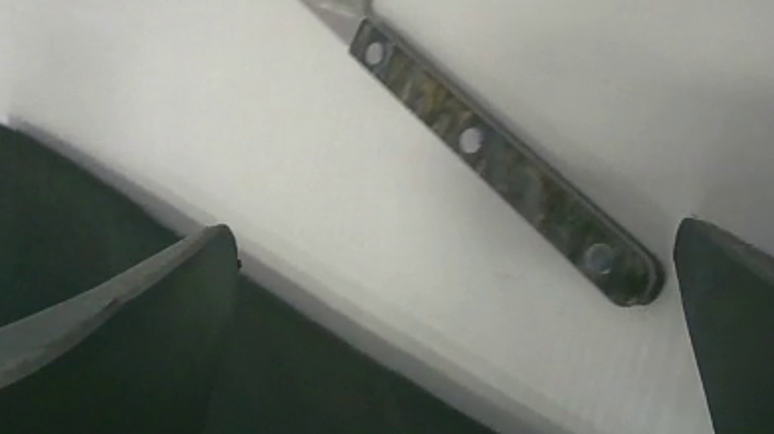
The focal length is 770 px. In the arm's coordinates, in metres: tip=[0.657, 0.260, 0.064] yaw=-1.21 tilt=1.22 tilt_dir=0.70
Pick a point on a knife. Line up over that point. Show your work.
Knife: pixel (602, 250)
Going straight down, the gripper lands at: (555, 250)
Error right in the image: about 0.011 m
Error up in the image: about -0.001 m
Image right, in the arm's axes = (cos(yaw), sin(yaw)) = (cos(-1.21), sin(-1.21)) = (0.353, -0.936)
Image up, in the arm's axes = (-sin(yaw), cos(yaw)) = (0.936, 0.353)
Move = error right * image right + error up * image up = 0.011 * (0.353, -0.936) + (-0.001) * (0.936, 0.353) = (0.003, -0.011) m
Target = tip + move = (0.657, 0.260) + (0.003, -0.011) = (0.660, 0.249) m
Distance to move = sqrt(0.003^2 + (-0.011)^2) = 0.011 m
Lined up before the move (within 0.02 m)? 0.011 < 0.02, so yes
